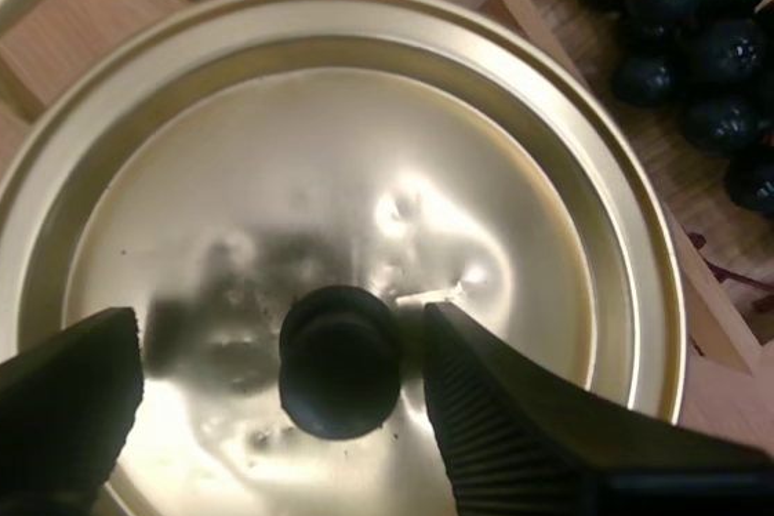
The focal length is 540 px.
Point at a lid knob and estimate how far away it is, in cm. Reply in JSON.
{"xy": [335, 362], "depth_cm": 10.6}
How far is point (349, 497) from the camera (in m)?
0.128
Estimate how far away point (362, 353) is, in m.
0.106
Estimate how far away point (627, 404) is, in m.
0.132
